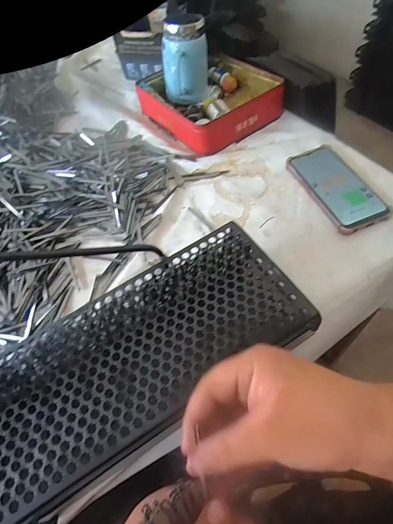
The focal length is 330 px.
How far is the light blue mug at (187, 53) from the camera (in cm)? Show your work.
Edges: (185, 12), (184, 105)
True size ≈ 17.9 cm
Size in pixels = √((185 − 184)² + (105 − 12)²) = 93 px
Depth = focal length × true size ÷ size in pixels = 330 × 17.9 ÷ 93 = 63.5 cm
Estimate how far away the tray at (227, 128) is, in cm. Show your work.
Edges: (146, 115), (284, 80)
True size ≈ 27.8 cm
Size in pixels = √((284 − 146)² + (115 − 80)²) = 142 px
Depth = focal length × true size ÷ size in pixels = 330 × 27.8 ÷ 142 = 64.6 cm
